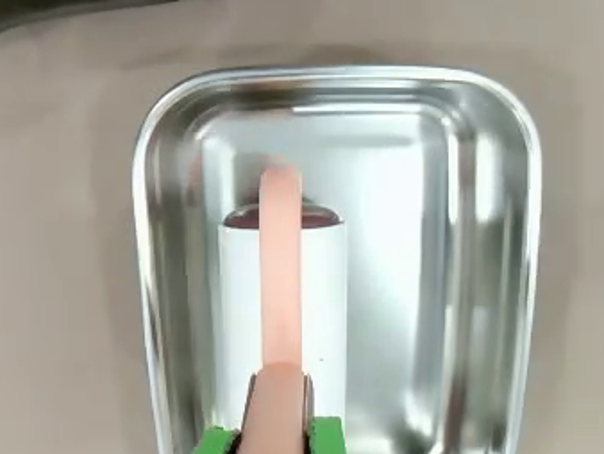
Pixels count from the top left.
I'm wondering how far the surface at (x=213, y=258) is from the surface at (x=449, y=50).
It comes to 123 mm.
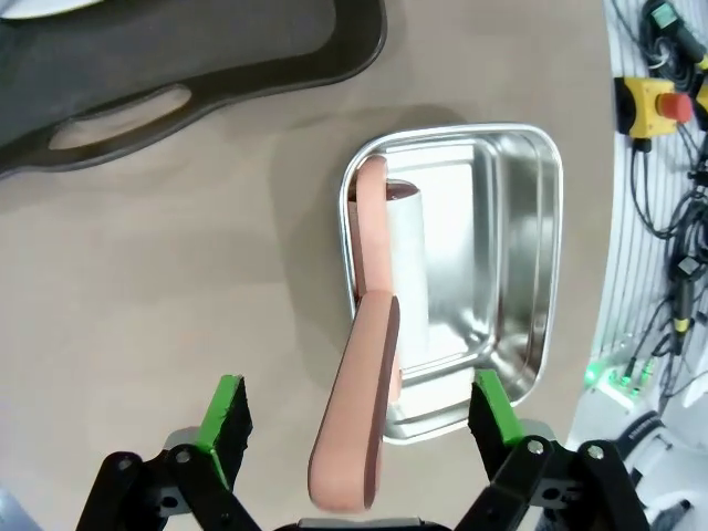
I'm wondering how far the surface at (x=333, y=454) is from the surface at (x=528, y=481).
It comes to 52 mm.
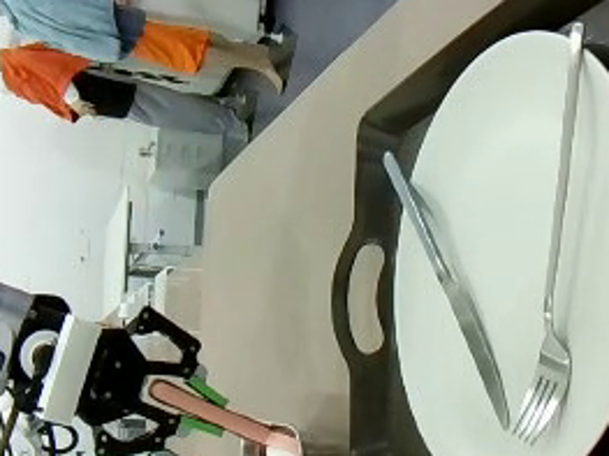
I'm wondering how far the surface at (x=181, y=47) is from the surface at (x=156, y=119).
It comes to 640 mm.
